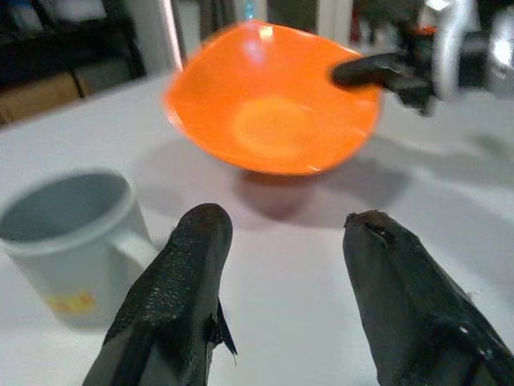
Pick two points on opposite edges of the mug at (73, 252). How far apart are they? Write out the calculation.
Real size ≈ 7.4 cm
Edges: (32, 285), (137, 203)
Apparent size = √((137 - 32)² + (285 - 203)²) = 133 px
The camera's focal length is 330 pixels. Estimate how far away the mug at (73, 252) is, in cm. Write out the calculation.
Depth = focal length · real size / apparent size = 330 · 7.4 / 133 = 18.4 cm
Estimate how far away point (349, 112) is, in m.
0.315
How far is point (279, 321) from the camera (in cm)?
19.4
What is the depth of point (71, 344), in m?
0.193
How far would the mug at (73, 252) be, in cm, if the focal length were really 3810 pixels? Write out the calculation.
Depth = focal length · real size / apparent size = 3810 · 7.4 / 133 = 212.0 cm
